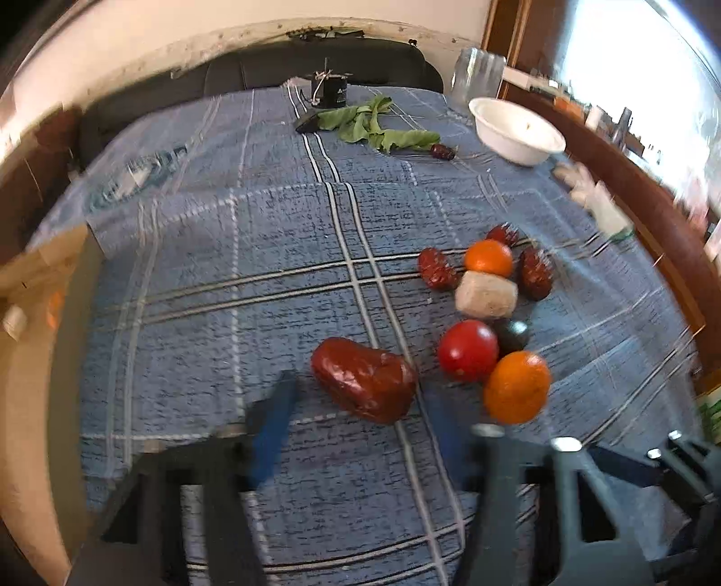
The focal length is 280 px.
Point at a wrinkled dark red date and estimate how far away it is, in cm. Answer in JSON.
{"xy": [436, 271], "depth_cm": 15.8}
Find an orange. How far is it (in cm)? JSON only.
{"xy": [517, 387], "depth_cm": 10.5}
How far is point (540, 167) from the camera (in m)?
0.316
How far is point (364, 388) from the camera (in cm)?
10.3
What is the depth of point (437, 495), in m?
0.099
